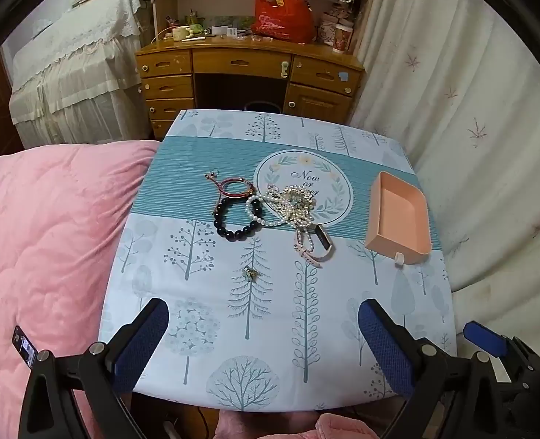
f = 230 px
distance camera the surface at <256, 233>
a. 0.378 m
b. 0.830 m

a.

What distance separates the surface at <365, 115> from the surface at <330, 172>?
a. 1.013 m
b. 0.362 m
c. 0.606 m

c.

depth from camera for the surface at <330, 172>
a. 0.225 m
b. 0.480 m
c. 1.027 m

b.

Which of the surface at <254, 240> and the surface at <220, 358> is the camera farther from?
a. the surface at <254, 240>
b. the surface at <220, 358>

a.

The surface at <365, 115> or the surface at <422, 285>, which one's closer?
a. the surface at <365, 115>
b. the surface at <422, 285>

b.

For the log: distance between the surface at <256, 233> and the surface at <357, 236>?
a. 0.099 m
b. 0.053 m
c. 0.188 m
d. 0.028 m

c.

